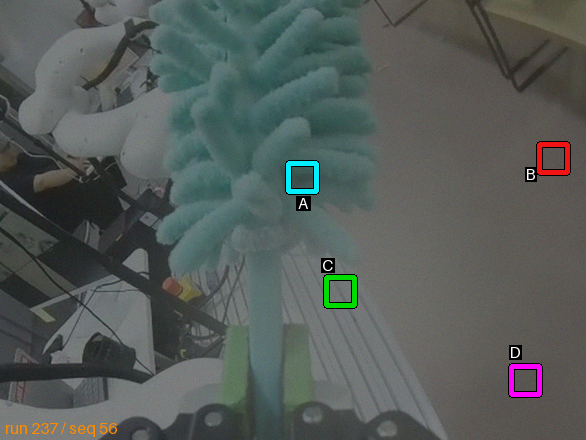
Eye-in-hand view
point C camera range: 67.0 centimetres
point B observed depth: 54.0 centimetres
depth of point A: 11.9 centimetres
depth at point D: 42.1 centimetres
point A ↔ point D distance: 43.3 centimetres
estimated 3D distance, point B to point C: 36.6 centimetres
